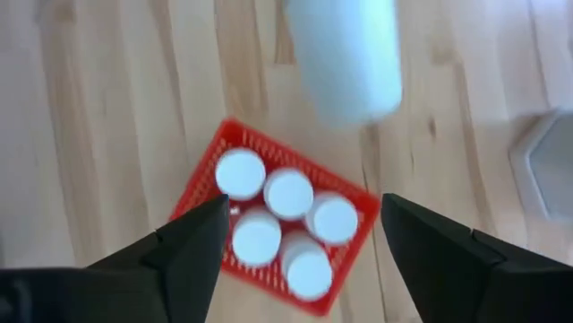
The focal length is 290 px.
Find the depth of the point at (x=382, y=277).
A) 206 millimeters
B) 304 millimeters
B
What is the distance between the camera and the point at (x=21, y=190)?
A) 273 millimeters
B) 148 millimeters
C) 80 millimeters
A
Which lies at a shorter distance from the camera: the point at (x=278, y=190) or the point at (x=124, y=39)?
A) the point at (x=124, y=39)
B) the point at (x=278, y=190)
B
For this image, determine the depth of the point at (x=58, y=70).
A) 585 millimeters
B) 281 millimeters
B
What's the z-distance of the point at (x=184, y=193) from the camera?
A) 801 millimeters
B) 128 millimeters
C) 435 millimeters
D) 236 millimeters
D
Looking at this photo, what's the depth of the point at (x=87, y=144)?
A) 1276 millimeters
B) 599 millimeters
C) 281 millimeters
C
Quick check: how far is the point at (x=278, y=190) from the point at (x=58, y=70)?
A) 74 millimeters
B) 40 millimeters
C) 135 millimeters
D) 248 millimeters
D
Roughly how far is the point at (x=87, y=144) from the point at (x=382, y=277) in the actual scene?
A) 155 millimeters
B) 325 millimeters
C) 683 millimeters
B
